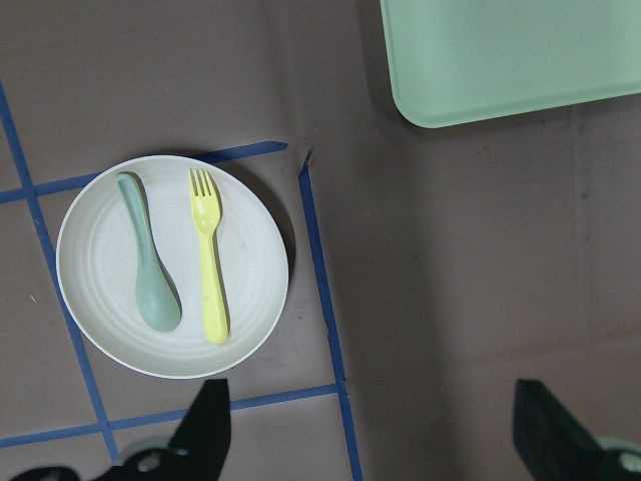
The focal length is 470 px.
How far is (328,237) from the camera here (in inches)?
17.05

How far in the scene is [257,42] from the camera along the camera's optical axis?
1.270ft

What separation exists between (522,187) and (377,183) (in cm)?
13.2

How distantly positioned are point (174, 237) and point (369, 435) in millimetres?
280

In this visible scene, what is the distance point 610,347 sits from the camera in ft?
1.530

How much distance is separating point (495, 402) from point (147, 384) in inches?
13.88

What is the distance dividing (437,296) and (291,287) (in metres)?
0.139

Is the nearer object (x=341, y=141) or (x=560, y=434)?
(x=560, y=434)

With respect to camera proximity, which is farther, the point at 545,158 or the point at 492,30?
the point at 545,158

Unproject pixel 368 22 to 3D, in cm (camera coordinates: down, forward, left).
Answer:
(-17.9, 38.5, -3.2)

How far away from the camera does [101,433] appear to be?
0.479 m

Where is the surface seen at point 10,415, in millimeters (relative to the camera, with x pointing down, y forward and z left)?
(178, 471, 322)

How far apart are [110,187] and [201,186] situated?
0.078 meters

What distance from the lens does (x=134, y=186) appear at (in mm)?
399

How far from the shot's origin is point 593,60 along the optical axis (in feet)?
1.302

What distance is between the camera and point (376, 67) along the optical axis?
39.4 centimetres

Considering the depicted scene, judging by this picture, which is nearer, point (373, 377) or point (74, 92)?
point (74, 92)

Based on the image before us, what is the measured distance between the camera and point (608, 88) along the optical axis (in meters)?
0.403

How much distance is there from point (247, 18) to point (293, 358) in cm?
31.0

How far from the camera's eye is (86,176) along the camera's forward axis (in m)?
0.415

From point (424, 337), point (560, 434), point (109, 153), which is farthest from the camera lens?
point (424, 337)

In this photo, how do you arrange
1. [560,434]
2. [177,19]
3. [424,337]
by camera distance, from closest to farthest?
[560,434], [177,19], [424,337]

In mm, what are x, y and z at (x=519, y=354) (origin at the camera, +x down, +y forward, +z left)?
(114, 466, -190)
